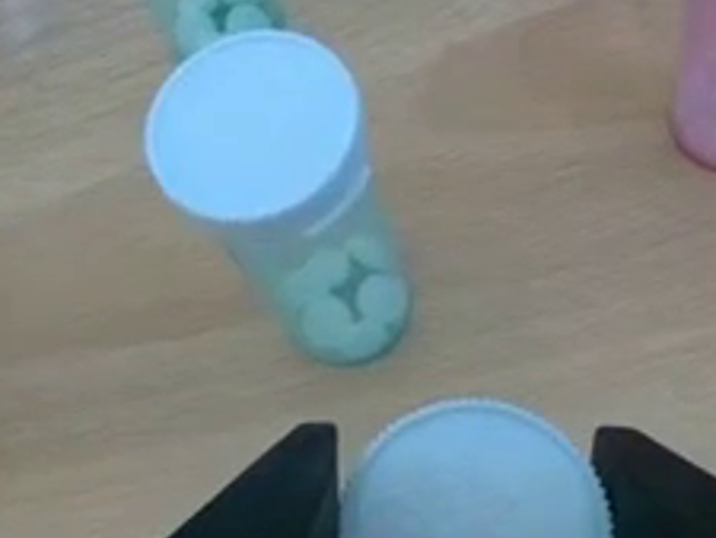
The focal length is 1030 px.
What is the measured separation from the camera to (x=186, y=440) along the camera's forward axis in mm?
176

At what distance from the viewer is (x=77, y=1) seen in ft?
0.715

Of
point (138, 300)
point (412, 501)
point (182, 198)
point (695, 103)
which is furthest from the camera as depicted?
point (138, 300)

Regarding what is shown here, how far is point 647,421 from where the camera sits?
164mm

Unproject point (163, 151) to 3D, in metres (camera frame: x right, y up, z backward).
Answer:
(-0.023, 0.014, -0.126)

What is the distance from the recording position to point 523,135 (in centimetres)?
18.7

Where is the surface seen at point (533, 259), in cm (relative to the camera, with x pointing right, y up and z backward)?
(3.0, 0.2, -17.8)

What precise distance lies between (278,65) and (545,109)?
0.248ft

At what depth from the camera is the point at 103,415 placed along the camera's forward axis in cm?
18.0

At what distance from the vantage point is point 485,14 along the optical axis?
0.652 ft

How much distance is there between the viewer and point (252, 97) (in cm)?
12.6

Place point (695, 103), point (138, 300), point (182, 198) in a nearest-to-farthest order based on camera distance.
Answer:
1. point (182, 198)
2. point (695, 103)
3. point (138, 300)

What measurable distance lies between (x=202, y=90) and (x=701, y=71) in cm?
7.8

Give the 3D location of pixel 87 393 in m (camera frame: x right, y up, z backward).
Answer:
(-0.048, -0.022, -0.182)

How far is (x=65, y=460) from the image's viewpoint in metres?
0.178

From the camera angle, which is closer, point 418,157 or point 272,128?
point 272,128

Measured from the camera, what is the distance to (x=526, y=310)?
0.175 m

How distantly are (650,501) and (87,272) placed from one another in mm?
131

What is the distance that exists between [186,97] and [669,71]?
0.099 m

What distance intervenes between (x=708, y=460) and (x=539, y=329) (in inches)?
1.34

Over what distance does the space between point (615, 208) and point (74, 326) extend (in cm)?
9.9

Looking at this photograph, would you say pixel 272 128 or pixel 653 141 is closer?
pixel 272 128

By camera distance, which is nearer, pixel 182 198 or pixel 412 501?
pixel 412 501
